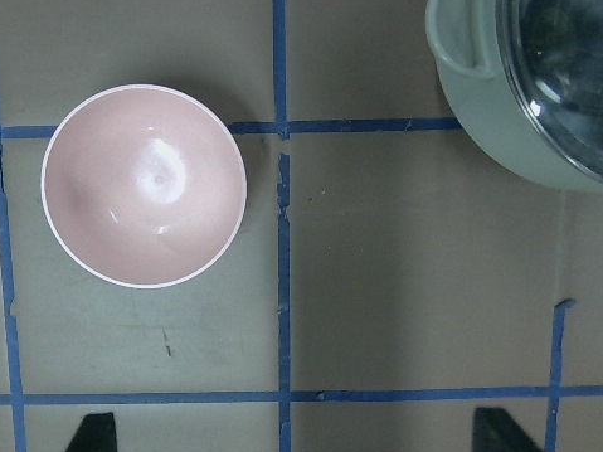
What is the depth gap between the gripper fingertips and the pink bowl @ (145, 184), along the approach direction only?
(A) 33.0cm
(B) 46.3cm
(A)
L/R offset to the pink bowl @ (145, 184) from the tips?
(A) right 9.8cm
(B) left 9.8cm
(B)
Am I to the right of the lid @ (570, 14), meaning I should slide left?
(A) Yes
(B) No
(B)
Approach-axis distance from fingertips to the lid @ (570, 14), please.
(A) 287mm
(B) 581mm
(A)
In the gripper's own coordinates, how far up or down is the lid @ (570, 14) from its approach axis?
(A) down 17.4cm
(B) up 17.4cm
(B)
